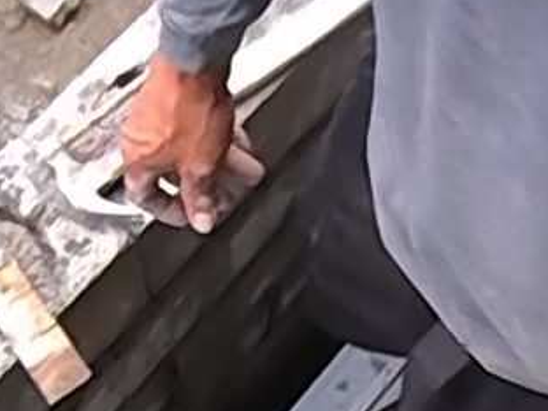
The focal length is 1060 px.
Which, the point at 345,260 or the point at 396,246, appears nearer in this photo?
the point at 396,246

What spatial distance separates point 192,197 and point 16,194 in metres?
0.294

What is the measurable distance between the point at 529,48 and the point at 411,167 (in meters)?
0.140

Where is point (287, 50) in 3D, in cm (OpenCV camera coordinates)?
(1.3, -15.2, 103.3)

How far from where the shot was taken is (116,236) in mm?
969

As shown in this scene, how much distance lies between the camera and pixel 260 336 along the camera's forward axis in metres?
1.898

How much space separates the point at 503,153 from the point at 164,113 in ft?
1.081

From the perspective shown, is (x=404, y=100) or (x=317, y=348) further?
(x=317, y=348)

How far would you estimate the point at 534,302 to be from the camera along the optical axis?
0.461 m

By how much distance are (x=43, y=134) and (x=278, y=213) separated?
0.445 metres

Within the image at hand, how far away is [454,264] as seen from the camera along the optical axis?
0.516 metres

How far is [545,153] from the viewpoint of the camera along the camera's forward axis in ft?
1.303

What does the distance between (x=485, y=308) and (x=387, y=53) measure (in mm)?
129

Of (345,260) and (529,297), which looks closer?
(529,297)

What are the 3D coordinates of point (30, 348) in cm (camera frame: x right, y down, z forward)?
(-21.0, 12.4, 90.6)

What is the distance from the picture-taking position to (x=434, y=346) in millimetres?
628

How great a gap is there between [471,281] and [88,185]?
1.733 feet

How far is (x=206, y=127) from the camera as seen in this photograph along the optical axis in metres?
0.704

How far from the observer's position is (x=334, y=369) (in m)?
1.471

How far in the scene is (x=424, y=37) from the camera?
435 millimetres

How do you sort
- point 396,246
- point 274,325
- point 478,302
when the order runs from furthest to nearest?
point 274,325
point 396,246
point 478,302

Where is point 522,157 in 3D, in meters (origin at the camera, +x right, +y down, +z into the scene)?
(0.095, -0.019, 0.412)

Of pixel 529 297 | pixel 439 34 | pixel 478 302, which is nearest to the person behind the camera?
pixel 439 34
